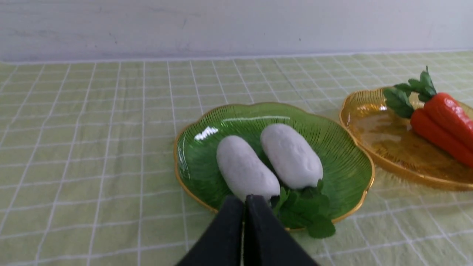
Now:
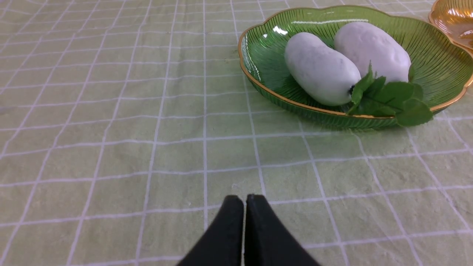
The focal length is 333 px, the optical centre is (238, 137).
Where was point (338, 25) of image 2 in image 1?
[264, 120]
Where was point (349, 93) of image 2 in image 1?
[270, 202]
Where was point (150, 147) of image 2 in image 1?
[84, 262]
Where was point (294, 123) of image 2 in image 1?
hidden
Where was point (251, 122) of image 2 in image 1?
[184, 226]
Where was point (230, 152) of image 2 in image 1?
[163, 264]
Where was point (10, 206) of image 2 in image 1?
out of view
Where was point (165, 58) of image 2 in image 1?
[103, 153]
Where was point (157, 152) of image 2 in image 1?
out of view
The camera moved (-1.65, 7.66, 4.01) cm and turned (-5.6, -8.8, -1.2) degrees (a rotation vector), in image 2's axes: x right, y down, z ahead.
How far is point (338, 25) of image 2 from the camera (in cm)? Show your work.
In image 1: (264, 120)
Lens distortion: small
Without the rotation = (264, 120) rotated by (5.6, 8.8, 1.2) degrees = (318, 87)
Parallax in y = 87 - 25 = 62 px
Pixels from centre = 87 - 137 = -50 px
Depth = (focal length · move down - pixels from centre · move ahead) / parallax = (333 · 7.66 - (-50) · 4.01) / 62 = (2550.78 - (-200.5)) / 62 = 2751.28 / 62 = 44.4 cm
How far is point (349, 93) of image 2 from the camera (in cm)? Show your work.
In image 1: (270, 202)
Lens distortion: small
Without the rotation = (270, 202) rotated by (5.6, 8.8, 1.2) degrees = (321, 171)
Parallax in y = 171 - 93 = 78 px
Pixels from centre = 171 - 137 = 34 px
Depth = (focal length · move down - pixels from centre · move ahead) / parallax = (333 · 7.66 - 34 · 4.01) / 78 = (2550.78 - 136.34) / 78 = 2414.44 / 78 = 31.0 cm
